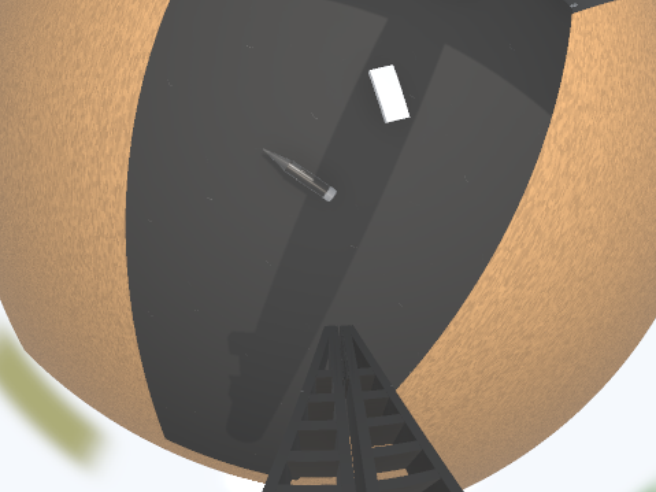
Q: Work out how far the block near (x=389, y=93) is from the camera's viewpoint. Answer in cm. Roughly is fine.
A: 30 cm
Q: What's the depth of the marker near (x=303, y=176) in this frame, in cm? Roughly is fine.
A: 35 cm
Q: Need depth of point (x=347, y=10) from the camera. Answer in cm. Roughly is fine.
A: 26 cm
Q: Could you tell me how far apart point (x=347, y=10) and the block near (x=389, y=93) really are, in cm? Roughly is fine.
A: 14 cm
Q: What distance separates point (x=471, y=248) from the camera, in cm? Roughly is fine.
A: 40 cm
